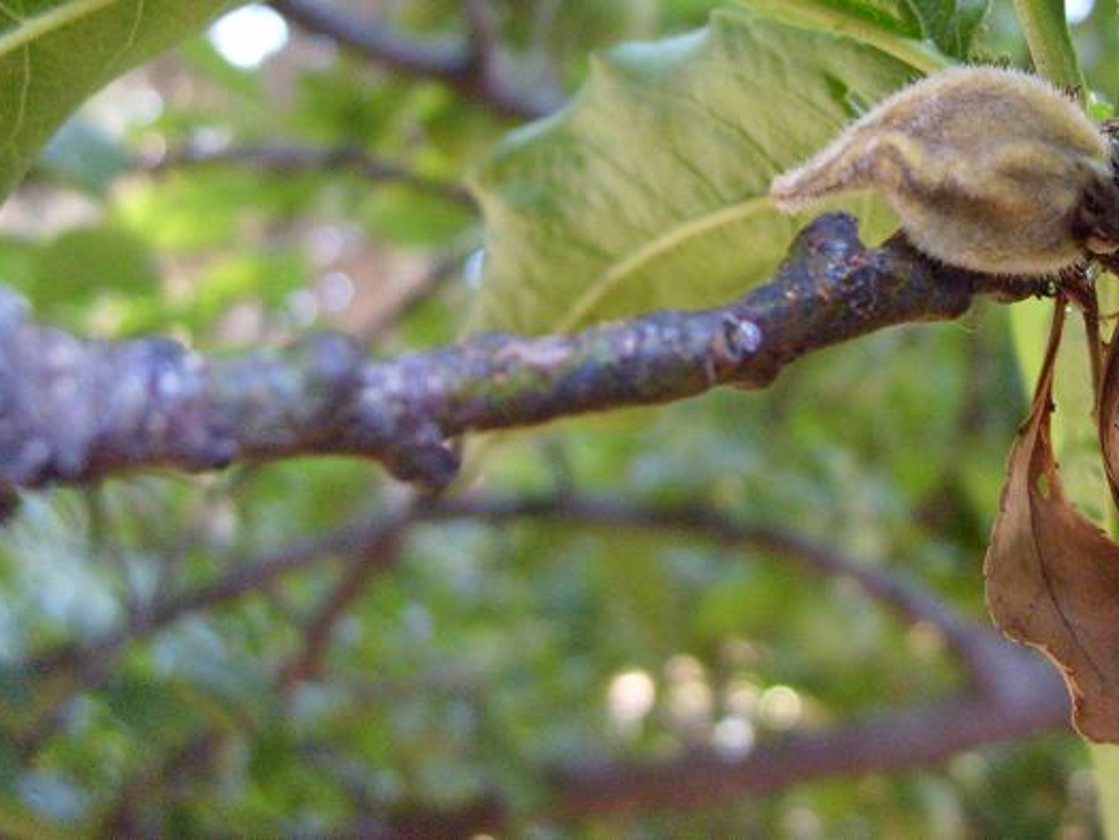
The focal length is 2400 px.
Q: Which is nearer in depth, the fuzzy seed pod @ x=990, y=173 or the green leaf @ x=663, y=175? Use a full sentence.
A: Out of the fuzzy seed pod @ x=990, y=173 and the green leaf @ x=663, y=175, closest to the camera is the fuzzy seed pod.
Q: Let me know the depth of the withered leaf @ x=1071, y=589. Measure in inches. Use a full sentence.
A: Seen from the camera, the withered leaf @ x=1071, y=589 lies at a depth of 7.5 inches.
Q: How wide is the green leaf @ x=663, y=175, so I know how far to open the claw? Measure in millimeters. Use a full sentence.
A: The width across the green leaf @ x=663, y=175 works out to 26 millimeters.
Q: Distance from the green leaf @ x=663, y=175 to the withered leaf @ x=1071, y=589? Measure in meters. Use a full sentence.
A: The 3D distance between the withered leaf @ x=1071, y=589 and the green leaf @ x=663, y=175 comes to 0.060 meters.
